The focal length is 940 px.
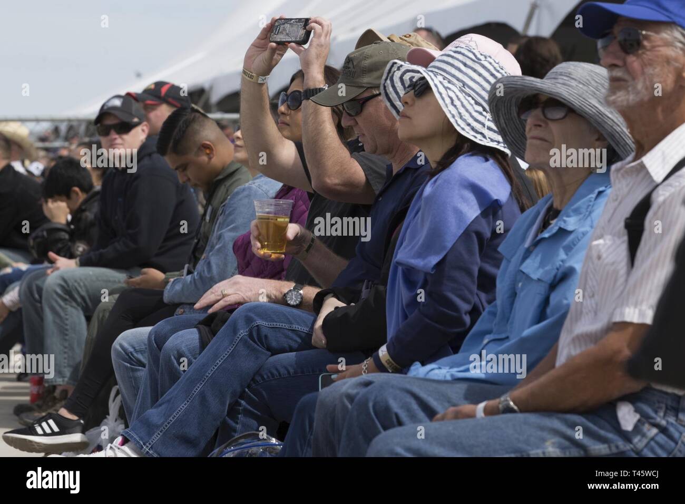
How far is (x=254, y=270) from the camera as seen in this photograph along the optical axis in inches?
173

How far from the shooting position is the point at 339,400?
8.48 feet

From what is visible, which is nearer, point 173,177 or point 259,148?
point 259,148

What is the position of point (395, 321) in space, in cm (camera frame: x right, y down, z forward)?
(17, 22, 304)

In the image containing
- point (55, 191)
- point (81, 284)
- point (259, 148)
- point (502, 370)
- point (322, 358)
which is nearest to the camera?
point (502, 370)

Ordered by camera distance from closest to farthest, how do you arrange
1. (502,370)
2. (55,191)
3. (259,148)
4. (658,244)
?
(658,244) → (502,370) → (259,148) → (55,191)

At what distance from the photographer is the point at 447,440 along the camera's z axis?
2.18 metres

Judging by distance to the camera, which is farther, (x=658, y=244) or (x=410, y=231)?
(x=410, y=231)

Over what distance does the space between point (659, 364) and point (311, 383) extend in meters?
1.53

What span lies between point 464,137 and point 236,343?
1091mm

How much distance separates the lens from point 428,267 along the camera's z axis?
2777 mm

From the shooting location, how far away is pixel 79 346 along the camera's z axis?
6012 millimetres

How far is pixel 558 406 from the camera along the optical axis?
7.25 feet

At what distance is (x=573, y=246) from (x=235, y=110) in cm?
1430

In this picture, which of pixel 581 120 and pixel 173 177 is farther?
pixel 173 177

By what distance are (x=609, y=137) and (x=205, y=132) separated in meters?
2.93

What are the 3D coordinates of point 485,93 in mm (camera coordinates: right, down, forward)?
(483, -536, 3180)

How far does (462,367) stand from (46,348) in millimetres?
4016

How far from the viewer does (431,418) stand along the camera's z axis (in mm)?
2457

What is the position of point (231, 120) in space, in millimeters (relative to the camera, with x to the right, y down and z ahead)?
(-1385, -1642, 11727)

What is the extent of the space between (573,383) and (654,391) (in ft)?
0.59

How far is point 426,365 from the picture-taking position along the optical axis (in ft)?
9.21

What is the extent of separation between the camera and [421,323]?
283cm
